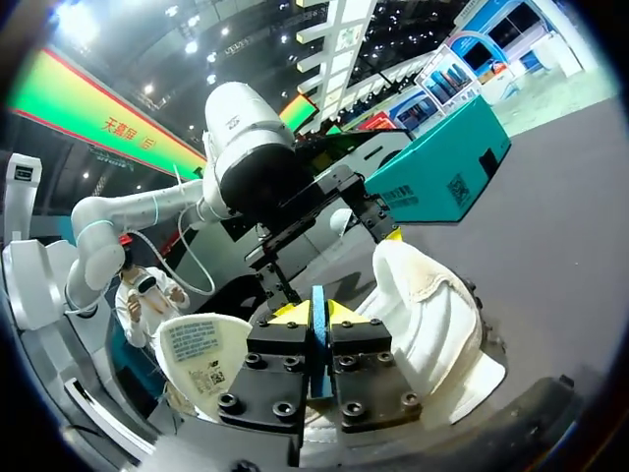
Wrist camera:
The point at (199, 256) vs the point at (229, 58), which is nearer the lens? the point at (199, 256)
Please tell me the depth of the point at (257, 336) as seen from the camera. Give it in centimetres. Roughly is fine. 7 cm
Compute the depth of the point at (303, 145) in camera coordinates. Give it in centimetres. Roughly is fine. 248 cm
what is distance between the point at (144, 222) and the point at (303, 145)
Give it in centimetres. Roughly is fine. 231 cm
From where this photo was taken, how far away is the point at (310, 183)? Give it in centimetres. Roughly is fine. 19 cm
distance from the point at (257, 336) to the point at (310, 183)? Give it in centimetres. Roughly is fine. 14 cm
